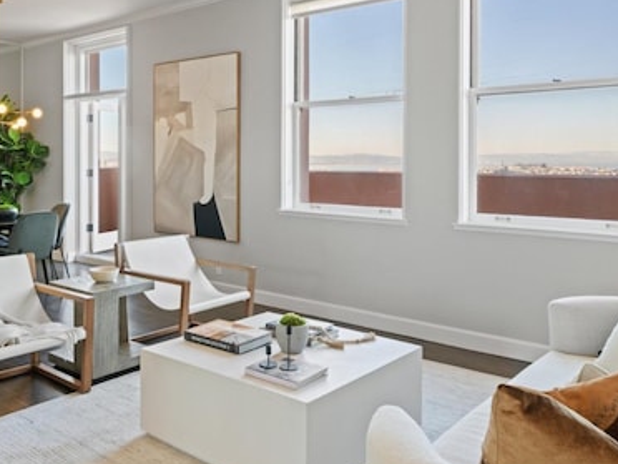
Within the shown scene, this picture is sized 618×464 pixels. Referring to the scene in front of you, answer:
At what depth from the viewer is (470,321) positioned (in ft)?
15.1

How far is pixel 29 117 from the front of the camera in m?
7.62

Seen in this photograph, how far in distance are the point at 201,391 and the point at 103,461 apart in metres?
0.52

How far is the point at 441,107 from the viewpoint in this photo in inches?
181

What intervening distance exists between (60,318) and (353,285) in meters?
2.37

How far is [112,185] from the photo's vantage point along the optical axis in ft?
24.6

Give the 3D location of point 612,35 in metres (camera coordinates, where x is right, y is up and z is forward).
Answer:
(1.82, 1.20, 4.10)

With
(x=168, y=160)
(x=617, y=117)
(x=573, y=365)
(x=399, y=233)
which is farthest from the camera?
(x=168, y=160)

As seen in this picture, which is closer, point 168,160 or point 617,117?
point 617,117

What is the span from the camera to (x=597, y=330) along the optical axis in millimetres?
3123

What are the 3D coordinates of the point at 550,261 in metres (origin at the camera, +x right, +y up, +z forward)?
(1.51, -0.18, 4.29)

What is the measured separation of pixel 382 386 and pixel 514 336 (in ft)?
6.24

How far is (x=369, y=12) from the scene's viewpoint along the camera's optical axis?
503 cm

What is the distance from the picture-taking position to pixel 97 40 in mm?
6983

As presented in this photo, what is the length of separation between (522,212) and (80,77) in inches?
207

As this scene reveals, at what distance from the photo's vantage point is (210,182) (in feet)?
19.5

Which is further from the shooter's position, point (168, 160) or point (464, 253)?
point (168, 160)

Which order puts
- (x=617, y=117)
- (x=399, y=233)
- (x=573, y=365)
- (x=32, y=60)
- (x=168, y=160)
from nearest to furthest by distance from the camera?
1. (x=573, y=365)
2. (x=617, y=117)
3. (x=399, y=233)
4. (x=168, y=160)
5. (x=32, y=60)

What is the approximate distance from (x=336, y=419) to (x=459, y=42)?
2.95 meters

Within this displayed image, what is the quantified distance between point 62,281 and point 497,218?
9.61ft

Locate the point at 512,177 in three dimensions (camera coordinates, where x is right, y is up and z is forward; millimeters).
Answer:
(1355, 376, 4508)

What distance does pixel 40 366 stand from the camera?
372 centimetres

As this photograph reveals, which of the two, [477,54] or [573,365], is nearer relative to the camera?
[573,365]
